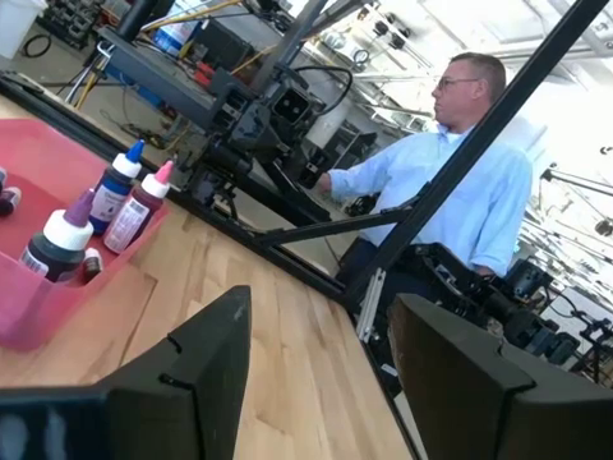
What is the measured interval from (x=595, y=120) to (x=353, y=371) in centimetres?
344.1

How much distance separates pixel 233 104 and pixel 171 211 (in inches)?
8.44

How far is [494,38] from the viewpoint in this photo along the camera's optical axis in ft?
11.390

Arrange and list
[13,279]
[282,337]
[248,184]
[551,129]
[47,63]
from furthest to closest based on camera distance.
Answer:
[551,129], [47,63], [248,184], [282,337], [13,279]

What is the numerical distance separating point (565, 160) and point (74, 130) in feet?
11.962

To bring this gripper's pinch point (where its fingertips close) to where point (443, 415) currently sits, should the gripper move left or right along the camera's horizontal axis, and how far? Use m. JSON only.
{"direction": "right", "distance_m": 0.021}

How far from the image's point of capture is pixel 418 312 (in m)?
0.091

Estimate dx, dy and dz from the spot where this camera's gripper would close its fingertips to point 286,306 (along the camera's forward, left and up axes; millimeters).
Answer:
(407, 30, -75)

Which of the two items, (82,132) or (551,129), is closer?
(82,132)

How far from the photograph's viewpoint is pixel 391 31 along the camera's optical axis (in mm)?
3729

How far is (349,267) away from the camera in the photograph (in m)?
0.788

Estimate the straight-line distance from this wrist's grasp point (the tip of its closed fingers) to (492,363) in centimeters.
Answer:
4.8

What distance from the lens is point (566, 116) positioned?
124.40 inches

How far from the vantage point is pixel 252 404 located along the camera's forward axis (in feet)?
1.085

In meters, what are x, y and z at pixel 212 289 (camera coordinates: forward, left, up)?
(0.428, 0.099, -0.062)

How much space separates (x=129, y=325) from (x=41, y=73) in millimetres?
2842

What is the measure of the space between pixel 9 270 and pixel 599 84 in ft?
11.991

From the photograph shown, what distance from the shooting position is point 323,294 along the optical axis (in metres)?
0.638

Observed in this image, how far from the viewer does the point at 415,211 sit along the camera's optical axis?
26.62 inches

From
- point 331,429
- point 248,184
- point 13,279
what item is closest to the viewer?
point 13,279

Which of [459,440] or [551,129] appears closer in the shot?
[459,440]

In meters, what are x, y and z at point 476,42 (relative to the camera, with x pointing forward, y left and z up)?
(3.543, -1.429, 1.575)

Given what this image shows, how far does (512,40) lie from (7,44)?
367.1 centimetres

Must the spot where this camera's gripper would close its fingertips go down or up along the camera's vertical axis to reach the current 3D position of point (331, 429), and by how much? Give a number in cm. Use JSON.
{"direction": "down", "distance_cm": 16.3}

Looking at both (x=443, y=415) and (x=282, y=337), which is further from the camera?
(x=282, y=337)

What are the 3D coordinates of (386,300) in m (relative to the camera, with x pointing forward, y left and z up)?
(0.788, -0.149, -0.134)

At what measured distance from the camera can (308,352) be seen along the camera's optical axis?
46.2 centimetres
